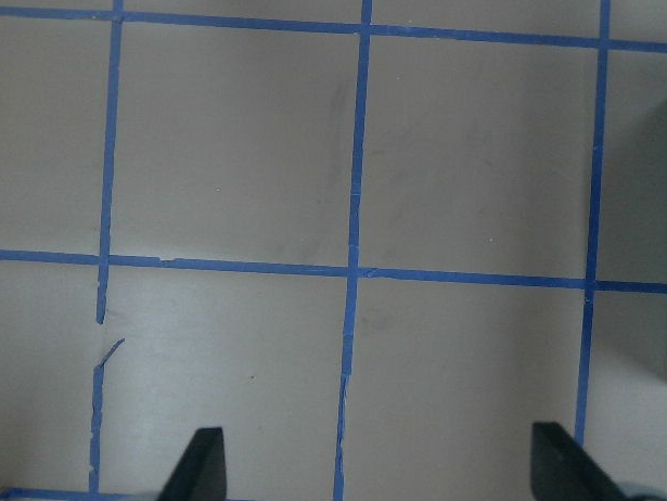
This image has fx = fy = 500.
> How far away does the spot at pixel (223, 24) sit from the point where this was shot?
0.495 metres from the camera.
> From the camera, how far is the spot at pixel (610, 102)?
0.493 metres or so.
> How far from the spot at pixel (194, 135) is the spot at pixel (89, 321)?
That's roughly 0.213 metres.
> What depth does the camera see the spot at pixel (379, 164) at?
Around 0.497 metres.
